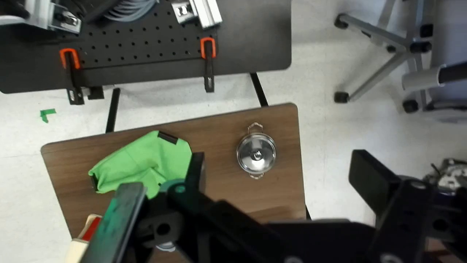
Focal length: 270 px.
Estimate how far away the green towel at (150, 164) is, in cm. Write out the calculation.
Actual span ≈ 25.3 cm
Opposite edges: (100, 193), (188, 144)
Span in pixels = √((188 - 100)² + (193 - 144)²) = 101 px
Distance = focal length × actual span / span in pixels = 270 × 25.3 / 101 = 67.6 cm
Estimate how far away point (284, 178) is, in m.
0.711
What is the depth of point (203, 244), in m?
0.096
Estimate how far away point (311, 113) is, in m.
1.402
